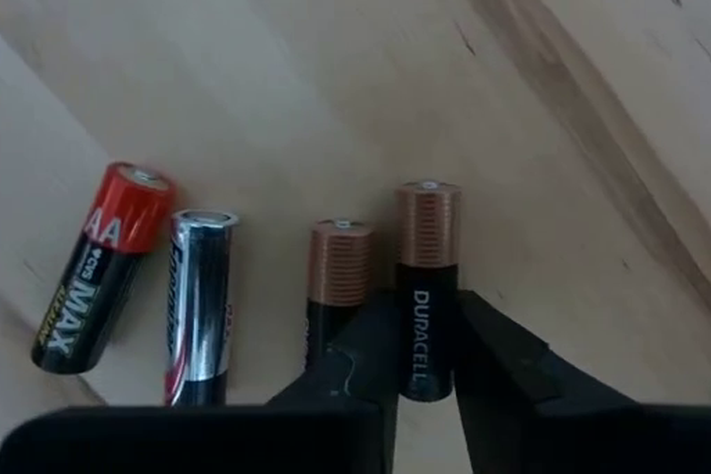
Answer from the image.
1. The Duracell battery at (426, 293) is how far from the camera?
9.0 cm
2. The silver battery at (198, 308) is how far from the camera?
9.4 cm
3. The red-capped AA battery at (99, 269) is how far from the camera?
9.3 cm
4. Give an estimate of the overall length of the red-capped AA battery at (99, 269).
4.9 cm
